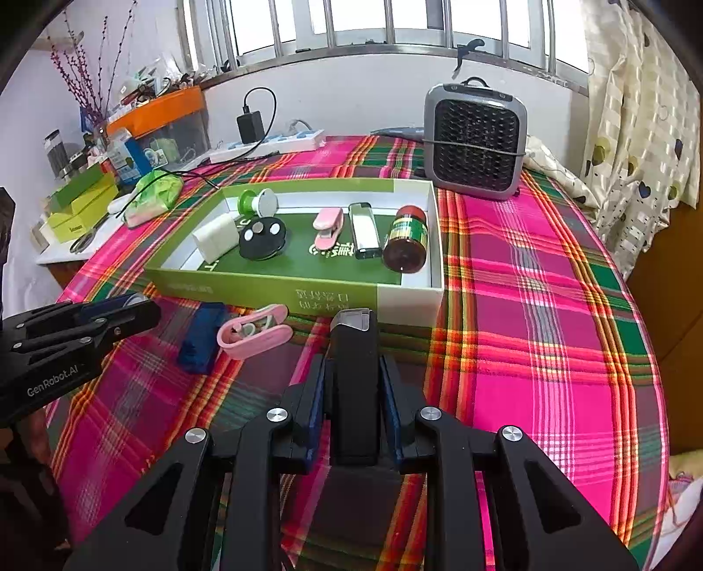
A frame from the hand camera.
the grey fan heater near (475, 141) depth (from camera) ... 22.8 centimetres
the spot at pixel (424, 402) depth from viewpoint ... 8.5 centimetres
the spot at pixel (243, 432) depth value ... 6.8 centimetres
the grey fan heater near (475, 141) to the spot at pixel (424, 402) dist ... 26.7 centimetres
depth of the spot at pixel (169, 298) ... 20.7 centimetres
